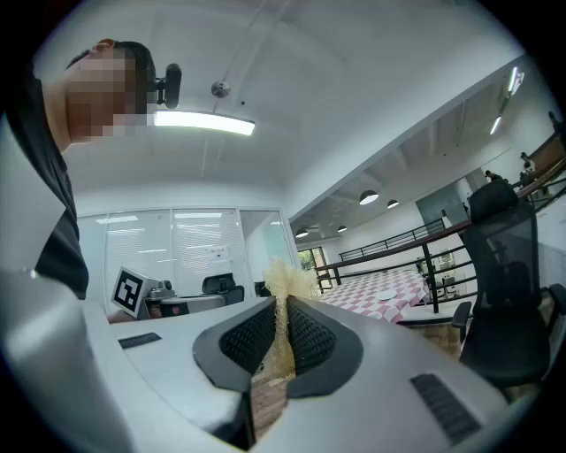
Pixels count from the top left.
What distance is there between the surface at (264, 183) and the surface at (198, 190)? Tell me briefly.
Close to 1.41 meters.

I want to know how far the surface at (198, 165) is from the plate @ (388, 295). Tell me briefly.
I'd say 3.31 meters.

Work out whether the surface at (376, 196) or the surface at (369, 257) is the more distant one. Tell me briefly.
The surface at (376, 196) is the farther one.

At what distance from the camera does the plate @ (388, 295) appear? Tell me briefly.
Its depth is about 0.74 meters.

